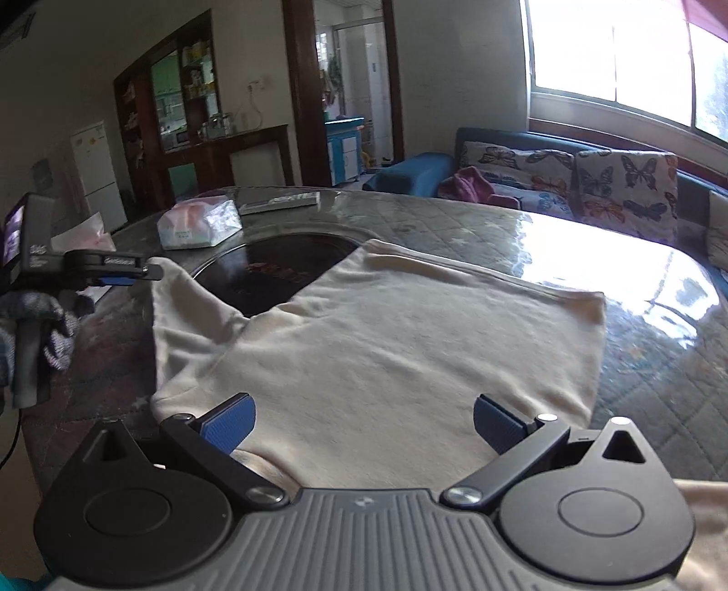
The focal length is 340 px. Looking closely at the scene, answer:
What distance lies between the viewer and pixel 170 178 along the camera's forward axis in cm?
318.0

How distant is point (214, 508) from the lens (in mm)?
50

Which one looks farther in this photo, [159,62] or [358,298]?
[159,62]

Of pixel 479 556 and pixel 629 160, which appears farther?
pixel 629 160

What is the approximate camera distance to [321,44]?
2.744 metres

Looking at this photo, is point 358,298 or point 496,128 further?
point 496,128

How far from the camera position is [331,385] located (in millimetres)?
224

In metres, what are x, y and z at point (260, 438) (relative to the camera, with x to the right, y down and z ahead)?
(-0.061, 0.074, 0.186)

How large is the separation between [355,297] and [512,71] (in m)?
1.882

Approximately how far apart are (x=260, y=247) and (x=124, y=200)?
4621 mm

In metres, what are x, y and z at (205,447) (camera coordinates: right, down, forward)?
(-0.038, 0.032, 0.071)

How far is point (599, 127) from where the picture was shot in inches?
65.49

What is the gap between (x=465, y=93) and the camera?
156.8cm

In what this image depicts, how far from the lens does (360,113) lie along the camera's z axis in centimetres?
369.7

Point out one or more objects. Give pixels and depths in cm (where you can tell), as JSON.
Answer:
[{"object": "grey knitted glove", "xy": [32, 314]}, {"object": "cream sweater", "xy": [410, 346], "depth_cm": 25.3}, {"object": "round black inset", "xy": [278, 268], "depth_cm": 39.8}, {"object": "sofa", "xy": [592, 182], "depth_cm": 129.4}]

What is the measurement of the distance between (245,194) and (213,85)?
2770 millimetres

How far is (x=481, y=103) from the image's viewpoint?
1.566m

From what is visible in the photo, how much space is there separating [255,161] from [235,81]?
0.750 metres
